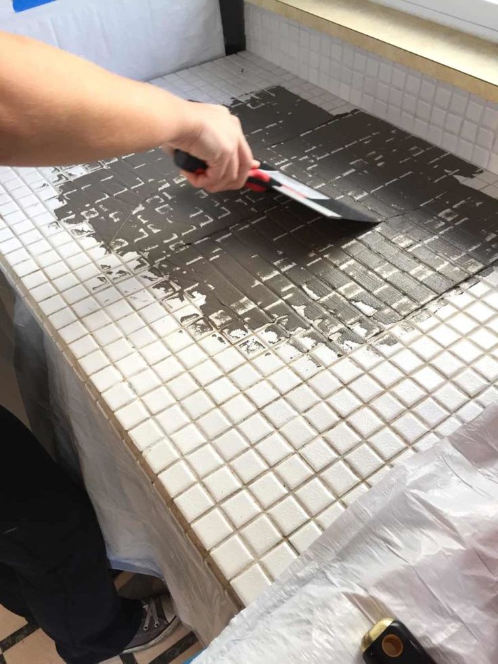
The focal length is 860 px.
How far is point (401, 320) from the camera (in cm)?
133.8
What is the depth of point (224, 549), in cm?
112.7
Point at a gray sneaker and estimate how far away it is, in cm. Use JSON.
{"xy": [154, 623], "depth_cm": 188.3}
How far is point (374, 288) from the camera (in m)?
1.388
